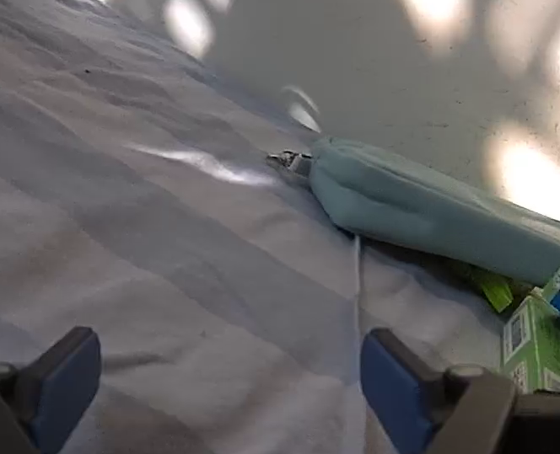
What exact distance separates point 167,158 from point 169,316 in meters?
0.119

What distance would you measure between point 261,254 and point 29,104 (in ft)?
0.432

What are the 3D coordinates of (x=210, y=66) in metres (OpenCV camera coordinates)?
(-0.056, -0.132, 0.503)

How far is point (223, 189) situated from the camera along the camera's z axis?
0.312 m

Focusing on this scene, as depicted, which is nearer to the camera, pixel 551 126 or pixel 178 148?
pixel 178 148

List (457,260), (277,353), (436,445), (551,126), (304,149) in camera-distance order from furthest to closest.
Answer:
(551,126) > (304,149) > (457,260) > (277,353) > (436,445)

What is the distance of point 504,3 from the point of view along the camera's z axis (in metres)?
0.438

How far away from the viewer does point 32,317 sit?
0.175 meters

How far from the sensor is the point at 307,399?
21.0cm

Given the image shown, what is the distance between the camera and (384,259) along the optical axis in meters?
0.337

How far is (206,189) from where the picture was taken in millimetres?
303

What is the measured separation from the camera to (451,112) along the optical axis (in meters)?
0.481

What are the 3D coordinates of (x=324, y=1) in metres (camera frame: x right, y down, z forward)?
(0.036, -0.175, 0.466)

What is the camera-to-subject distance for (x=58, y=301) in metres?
0.187

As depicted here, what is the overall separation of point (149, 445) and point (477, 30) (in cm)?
40.4

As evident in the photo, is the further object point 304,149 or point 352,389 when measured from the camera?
point 304,149

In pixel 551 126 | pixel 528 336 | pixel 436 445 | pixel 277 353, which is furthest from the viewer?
pixel 551 126

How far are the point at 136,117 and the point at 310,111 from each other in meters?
0.202

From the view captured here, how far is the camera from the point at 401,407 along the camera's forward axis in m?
0.116

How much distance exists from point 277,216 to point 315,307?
0.068 metres

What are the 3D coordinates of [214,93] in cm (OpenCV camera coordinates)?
(-4.6, -9.6, 44.1)

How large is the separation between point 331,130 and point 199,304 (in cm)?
30.8
